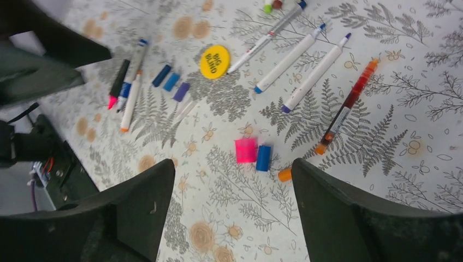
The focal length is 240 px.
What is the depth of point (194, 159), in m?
0.349
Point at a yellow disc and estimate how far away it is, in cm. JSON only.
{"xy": [214, 63], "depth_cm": 34.2}
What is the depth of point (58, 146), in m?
0.516
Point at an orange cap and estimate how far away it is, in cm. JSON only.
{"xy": [285, 177], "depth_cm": 27.4}
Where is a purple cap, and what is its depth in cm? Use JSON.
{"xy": [179, 95], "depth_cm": 36.3}
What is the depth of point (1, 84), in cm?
20.5
